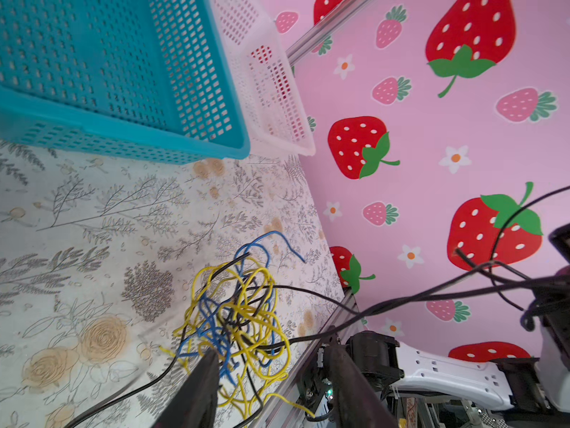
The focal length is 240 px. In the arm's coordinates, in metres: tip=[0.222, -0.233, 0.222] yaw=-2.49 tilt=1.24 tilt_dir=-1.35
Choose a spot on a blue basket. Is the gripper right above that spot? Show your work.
Blue basket: pixel (95, 76)
Spot straight below the gripper: (81, 379)
Error right in the image ≈ -0.098 m, ignoring height (the point only appears right of the landing spot because of the viewpoint)
Error up in the image ≈ 0.292 m
Image right, in the arm's axes = (cos(yaw), sin(yaw)) = (cos(-2.49), sin(-2.49)) = (-0.795, -0.606)
Image up, in the arm's axes = (-sin(yaw), cos(yaw)) = (0.606, -0.795)
Move = error right * image right + error up * image up = -0.098 * (-0.795, -0.606) + 0.292 * (0.606, -0.795) = (0.255, -0.173) m
New position = tip + move = (0.222, -0.233) + (0.255, -0.173) = (0.477, -0.406) m
Distance to move = sqrt(0.255^2 + (-0.173)^2) = 0.308 m
Lined up (within 0.02 m)? 0.308 >= 0.02, so no
